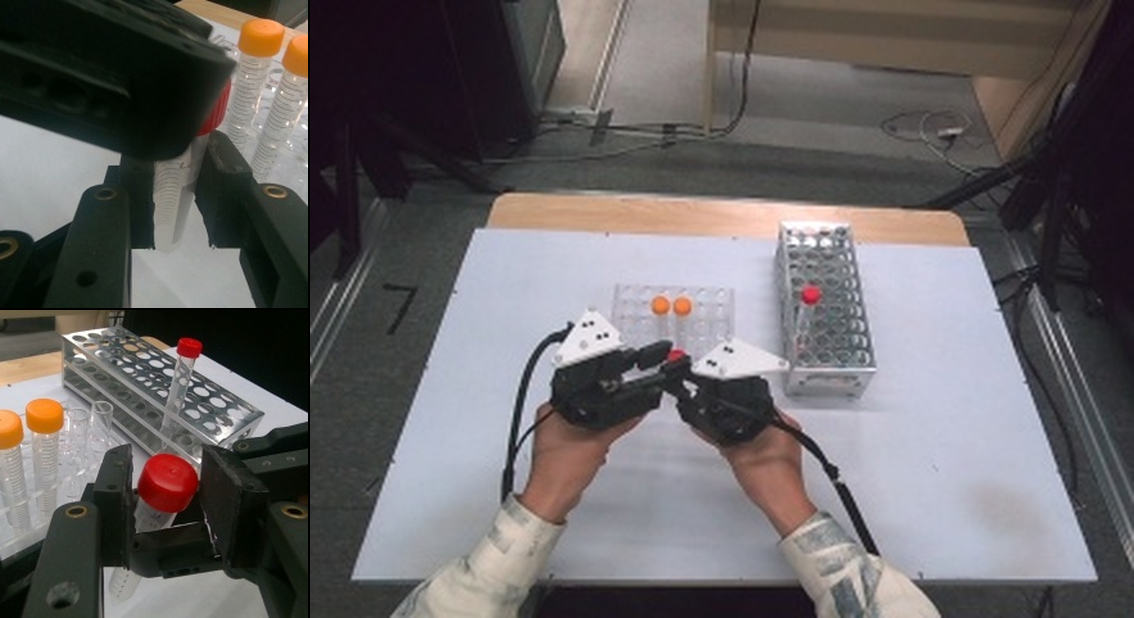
I'm wondering how far pixel <255, 401> is from pixel <23, 532>. Report lengths in centimetres. Reply in plain English.
The direct distance between pixel <23, 532> and pixel <255, 401> works out to 43.2 centimetres.
is pixel <171, 497> more distant from the lens than pixel <53, 455>
Reply YES or NO.
NO
Is pixel <23, 532> more than 9.5 centimetres from where the picture was taken? Reply YES or NO.
YES
Which is the closer of the two, pixel <67, 527> or the red-capped tube near <166, 483>? Reply in plain English.
The nearer to the camera, of pixel <67, 527> and the red-capped tube near <166, 483>, is pixel <67, 527>.
distance from camera to pixel <187, 373>? Report lengths in centimetres. Reply in plain English.
Pixel <187, 373> appears at a camera distance of 25.7 centimetres.
